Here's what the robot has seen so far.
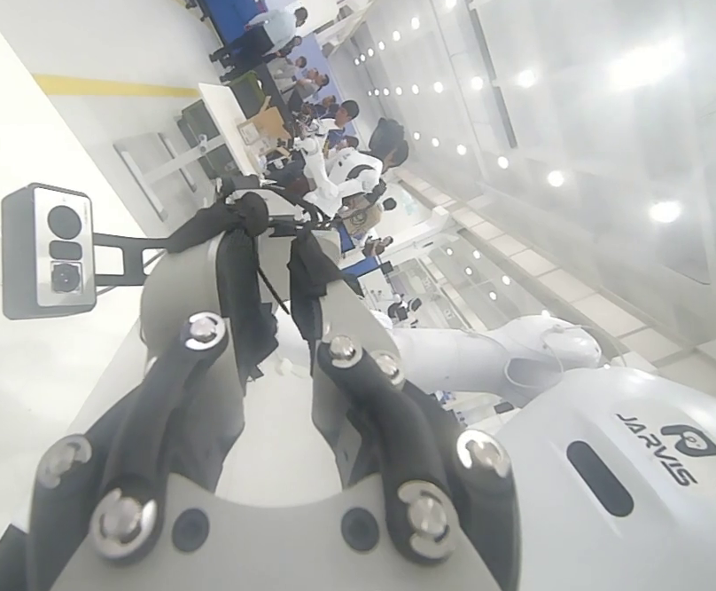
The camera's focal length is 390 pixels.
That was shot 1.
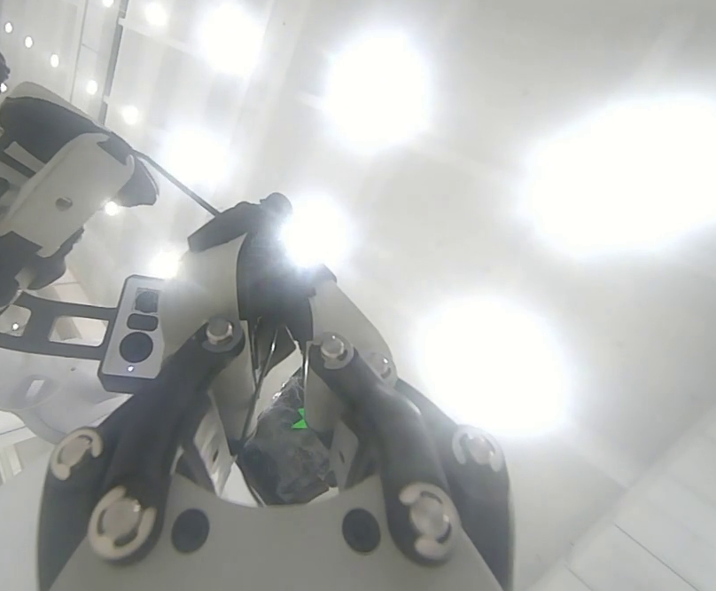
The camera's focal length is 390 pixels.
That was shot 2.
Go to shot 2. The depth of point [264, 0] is 4.56 m.
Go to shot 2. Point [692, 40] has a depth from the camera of 3.88 m.
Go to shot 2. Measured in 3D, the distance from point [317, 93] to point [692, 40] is 3.55 m.
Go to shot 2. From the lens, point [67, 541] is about 0.06 m away.
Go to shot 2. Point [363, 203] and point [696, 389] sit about 3.81 m from each other.
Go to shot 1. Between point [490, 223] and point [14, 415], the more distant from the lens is point [490, 223].
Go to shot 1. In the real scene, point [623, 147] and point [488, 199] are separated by 2.43 m, point to point.
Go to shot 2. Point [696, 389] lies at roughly 4.77 m from the camera.
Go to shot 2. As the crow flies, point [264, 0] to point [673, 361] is 6.14 m.
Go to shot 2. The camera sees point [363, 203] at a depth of 4.96 m.
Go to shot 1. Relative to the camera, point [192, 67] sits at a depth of 4.02 m.
